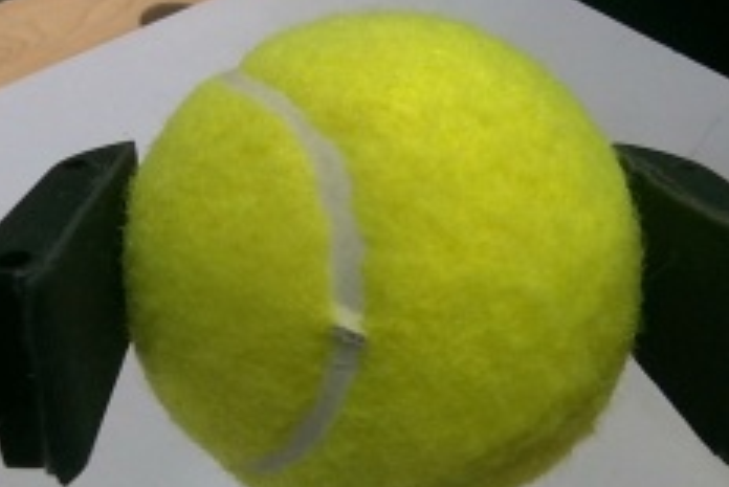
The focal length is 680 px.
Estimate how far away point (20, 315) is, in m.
0.074
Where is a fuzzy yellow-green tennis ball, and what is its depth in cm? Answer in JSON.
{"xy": [384, 249], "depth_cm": 7.3}
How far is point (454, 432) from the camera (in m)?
0.076
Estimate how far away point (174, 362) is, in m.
0.086
